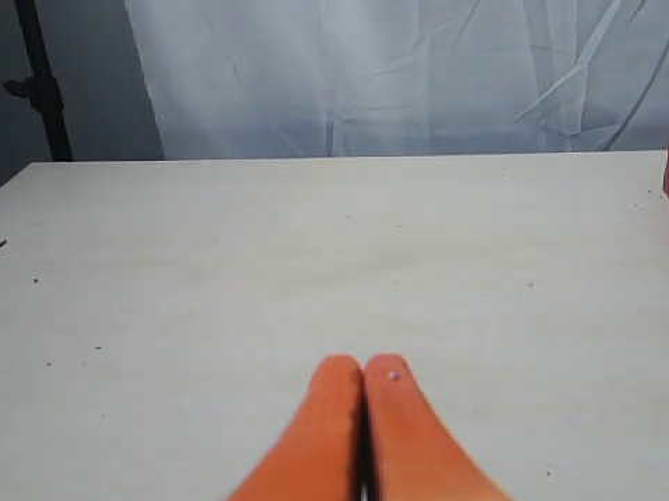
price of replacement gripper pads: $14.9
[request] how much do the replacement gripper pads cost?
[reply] $14.9
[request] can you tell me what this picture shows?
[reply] an orange two-fingered gripper points out over a mostly bare, pale tabletop with dark specks, with a wrinkled grey sheet hanging behind it and a bit of something red at the right edge.
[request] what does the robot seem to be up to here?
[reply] nothing clear, gripper closed and empty
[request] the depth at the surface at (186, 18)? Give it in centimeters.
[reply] About 68.5 cm
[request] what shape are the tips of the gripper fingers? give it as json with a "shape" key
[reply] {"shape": "rounded"}
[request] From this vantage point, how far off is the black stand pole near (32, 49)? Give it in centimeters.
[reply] About 72.2 cm
